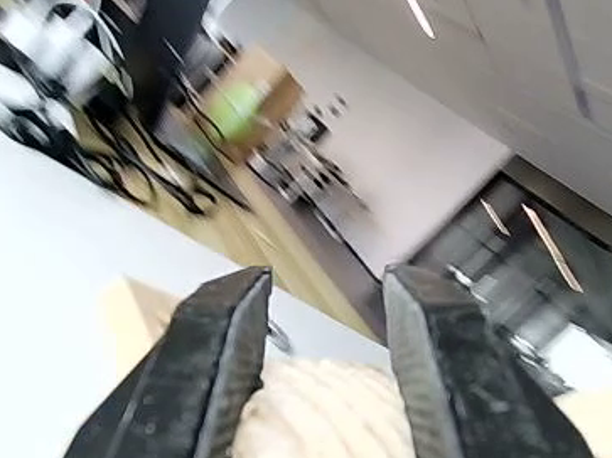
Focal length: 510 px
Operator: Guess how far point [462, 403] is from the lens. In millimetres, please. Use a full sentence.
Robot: Point [462, 403] sits 58 mm from the camera.
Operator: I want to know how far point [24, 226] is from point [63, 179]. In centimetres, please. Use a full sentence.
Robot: The distance of point [24, 226] from point [63, 179] is about 11.3 cm.
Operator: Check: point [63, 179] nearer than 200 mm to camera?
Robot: No.
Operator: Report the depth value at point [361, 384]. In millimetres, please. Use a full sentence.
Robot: Relative to the camera, point [361, 384] sits at a depth of 75 mm.
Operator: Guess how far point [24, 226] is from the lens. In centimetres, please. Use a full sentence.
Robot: The depth of point [24, 226] is 36.2 cm.
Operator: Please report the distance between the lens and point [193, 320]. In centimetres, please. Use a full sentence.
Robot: Point [193, 320] is at a depth of 7.2 cm.
